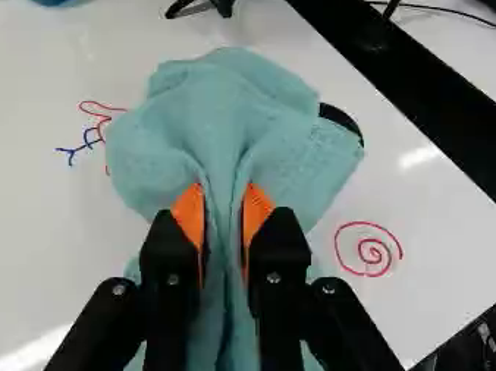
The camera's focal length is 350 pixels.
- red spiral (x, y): <369, 250>
